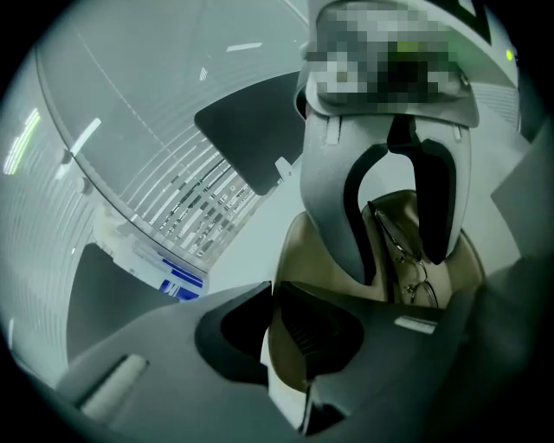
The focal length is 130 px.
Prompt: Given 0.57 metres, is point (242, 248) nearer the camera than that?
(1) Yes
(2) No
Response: 1

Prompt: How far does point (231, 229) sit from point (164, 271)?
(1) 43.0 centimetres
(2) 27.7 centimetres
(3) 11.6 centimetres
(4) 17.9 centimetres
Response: 4

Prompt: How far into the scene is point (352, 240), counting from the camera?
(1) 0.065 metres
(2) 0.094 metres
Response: 1

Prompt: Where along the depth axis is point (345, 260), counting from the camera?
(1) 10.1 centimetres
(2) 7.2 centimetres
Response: 2

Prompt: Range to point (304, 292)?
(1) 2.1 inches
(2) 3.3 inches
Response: 2

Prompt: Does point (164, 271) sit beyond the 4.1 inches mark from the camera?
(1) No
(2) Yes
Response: 2

